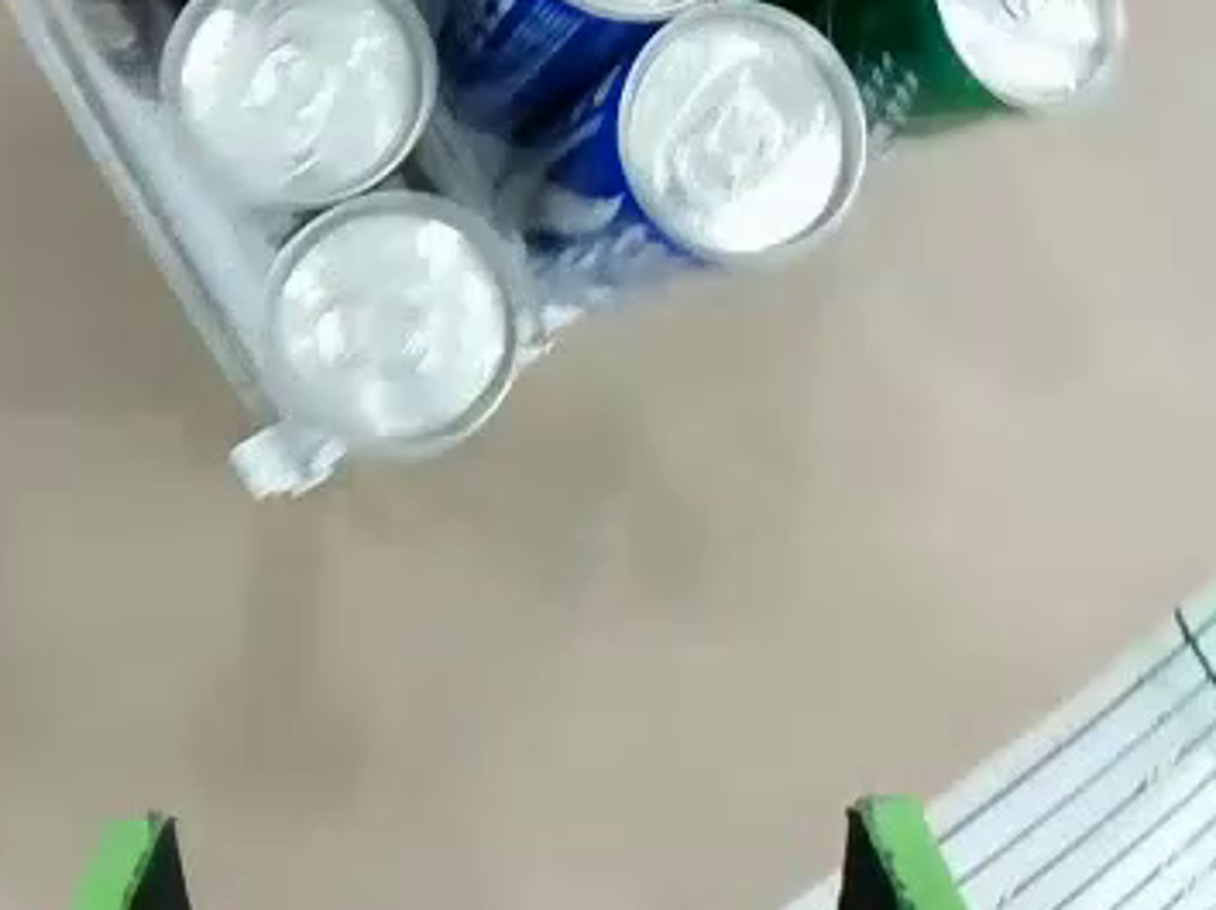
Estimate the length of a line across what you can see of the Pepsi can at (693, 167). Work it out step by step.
Real size ≈ 4.7 cm
Edge pixels: (665, 30), (714, 265)
Size in the image = √((714 - 665)² + (265 - 30)²) = 240 px
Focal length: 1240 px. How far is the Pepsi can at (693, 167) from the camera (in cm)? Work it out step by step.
Distance from the camera = focal length × real size / size in the image = 1240 × 4.7 / 240 = 24.3 cm
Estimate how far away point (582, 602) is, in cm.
38.8
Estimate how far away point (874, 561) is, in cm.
40.7
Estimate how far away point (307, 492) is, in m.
0.367
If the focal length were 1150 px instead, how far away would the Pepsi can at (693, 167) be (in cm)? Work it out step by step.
Distance from the camera = focal length × real size / size in the image = 1150 × 4.7 / 240 = 22.5 cm
